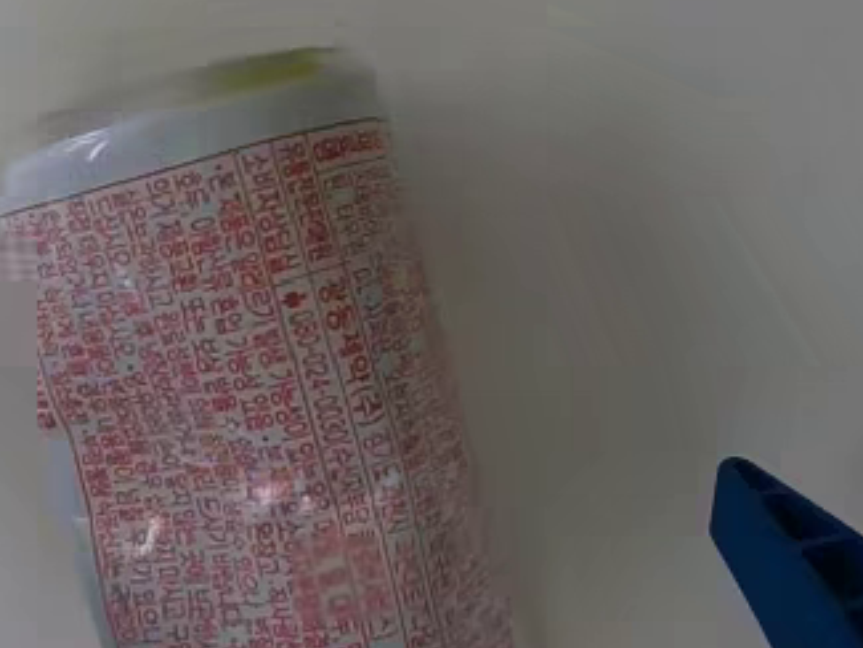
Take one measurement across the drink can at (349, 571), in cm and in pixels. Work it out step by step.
Real size ≈ 4.8 cm
Edges: (104, 636), (484, 537)
Size in pixels = √((484 - 104)² + (636 - 537)²) = 393 px
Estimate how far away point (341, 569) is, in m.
0.115
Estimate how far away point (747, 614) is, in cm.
16.8
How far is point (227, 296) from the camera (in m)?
0.115
